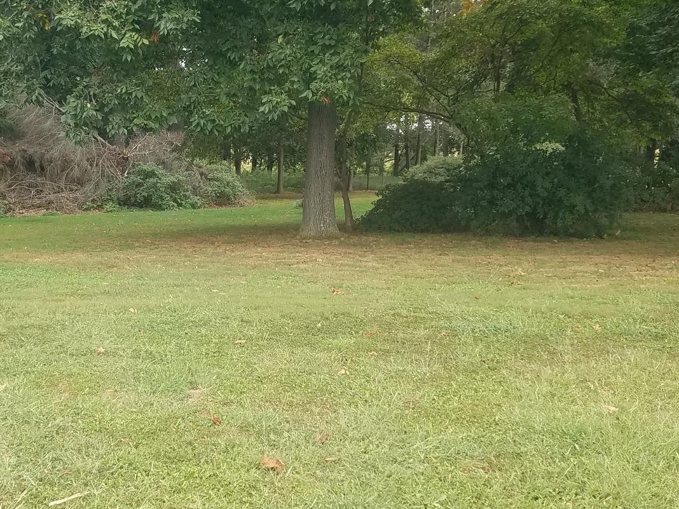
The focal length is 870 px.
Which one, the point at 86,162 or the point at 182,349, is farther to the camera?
the point at 86,162

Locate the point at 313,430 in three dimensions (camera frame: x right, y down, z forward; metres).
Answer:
(-0.14, 0.89, 4.51)

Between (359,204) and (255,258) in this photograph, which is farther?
(359,204)

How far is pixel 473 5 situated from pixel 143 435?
16.5 metres

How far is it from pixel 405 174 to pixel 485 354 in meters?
12.8

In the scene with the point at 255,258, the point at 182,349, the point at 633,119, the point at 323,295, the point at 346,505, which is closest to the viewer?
the point at 346,505

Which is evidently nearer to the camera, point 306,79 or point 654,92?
point 306,79

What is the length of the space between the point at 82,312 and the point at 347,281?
3415mm

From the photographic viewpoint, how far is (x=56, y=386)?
5.19m

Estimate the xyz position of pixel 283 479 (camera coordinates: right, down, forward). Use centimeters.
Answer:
(-25, 97, 386)

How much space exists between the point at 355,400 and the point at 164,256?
833cm

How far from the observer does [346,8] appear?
1294 cm

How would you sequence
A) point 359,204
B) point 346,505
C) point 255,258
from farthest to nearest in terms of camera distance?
point 359,204 → point 255,258 → point 346,505

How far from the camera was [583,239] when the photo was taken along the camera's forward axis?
1573 centimetres

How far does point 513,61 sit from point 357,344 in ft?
39.1

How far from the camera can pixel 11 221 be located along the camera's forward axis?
69.4 ft

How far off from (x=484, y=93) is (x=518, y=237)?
340 centimetres

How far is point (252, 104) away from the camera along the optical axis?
13298 mm

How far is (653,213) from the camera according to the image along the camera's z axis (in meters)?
23.8

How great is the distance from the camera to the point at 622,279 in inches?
413

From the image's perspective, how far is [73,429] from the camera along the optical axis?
14.4 feet

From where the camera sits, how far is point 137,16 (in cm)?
1183

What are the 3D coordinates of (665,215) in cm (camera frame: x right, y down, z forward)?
(820, -105, 2305)
